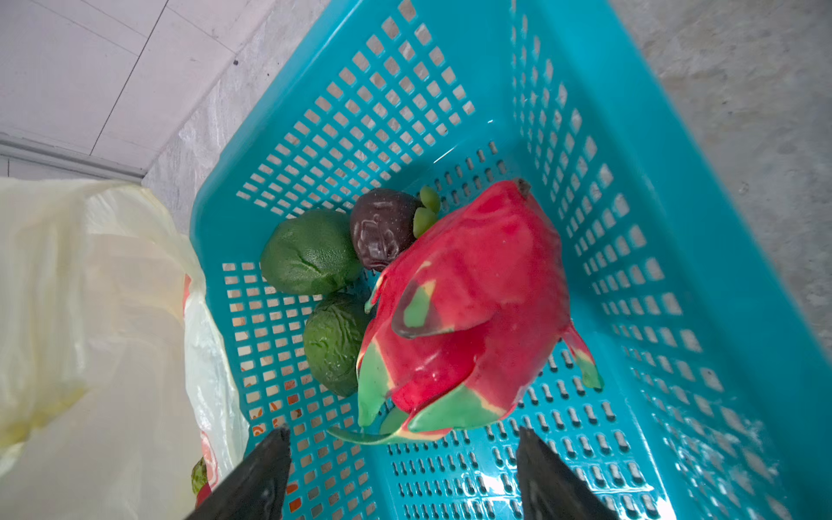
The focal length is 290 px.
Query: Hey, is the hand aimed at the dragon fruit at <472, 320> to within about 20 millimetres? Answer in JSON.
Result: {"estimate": false}
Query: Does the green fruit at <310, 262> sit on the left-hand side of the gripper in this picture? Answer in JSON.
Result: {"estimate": true}
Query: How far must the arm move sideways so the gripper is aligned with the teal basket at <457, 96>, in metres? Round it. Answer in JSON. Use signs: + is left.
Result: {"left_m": -0.03}
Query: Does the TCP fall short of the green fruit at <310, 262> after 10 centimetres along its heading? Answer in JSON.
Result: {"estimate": true}
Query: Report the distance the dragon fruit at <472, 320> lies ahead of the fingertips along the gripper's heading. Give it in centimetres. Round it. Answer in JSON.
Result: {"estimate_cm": 2}
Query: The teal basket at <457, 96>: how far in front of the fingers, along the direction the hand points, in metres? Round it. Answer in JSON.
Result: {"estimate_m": 0.15}
